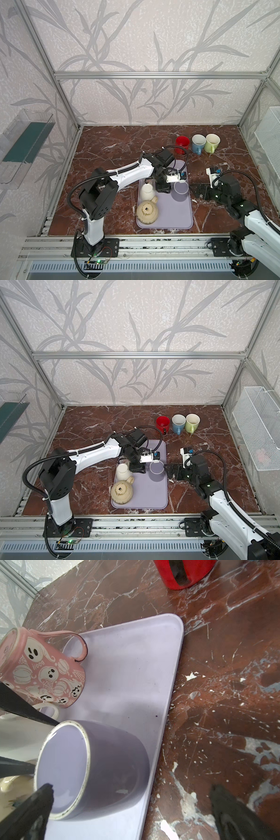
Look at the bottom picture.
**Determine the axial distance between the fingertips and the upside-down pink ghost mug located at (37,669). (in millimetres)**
around 162 mm

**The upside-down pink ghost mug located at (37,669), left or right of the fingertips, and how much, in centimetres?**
12.9 cm to the left

